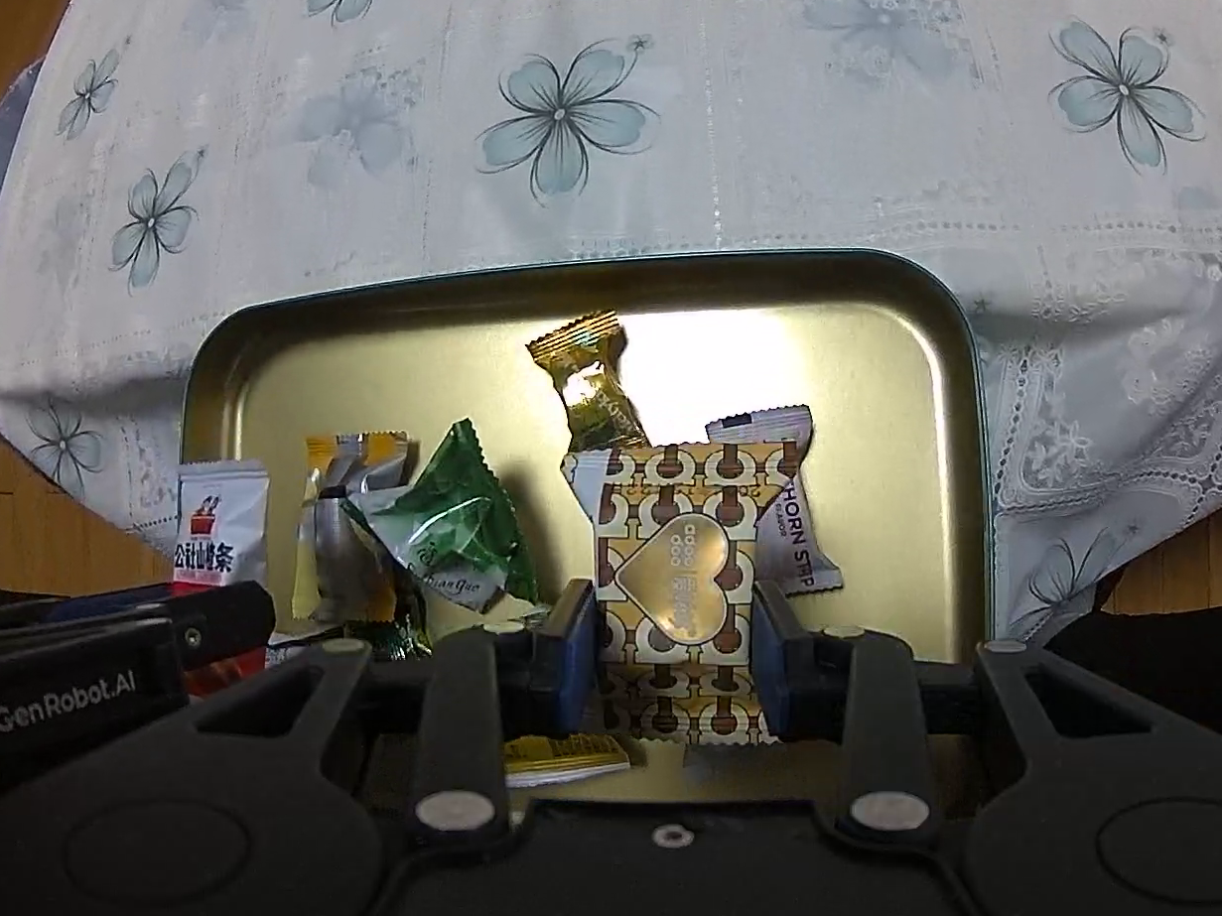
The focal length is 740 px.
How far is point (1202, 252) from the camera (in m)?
0.247
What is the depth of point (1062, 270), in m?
0.255
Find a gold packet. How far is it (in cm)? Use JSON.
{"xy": [677, 517], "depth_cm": 14.0}
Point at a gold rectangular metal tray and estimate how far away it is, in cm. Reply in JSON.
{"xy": [859, 337], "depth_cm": 25.9}
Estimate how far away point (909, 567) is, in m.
0.244
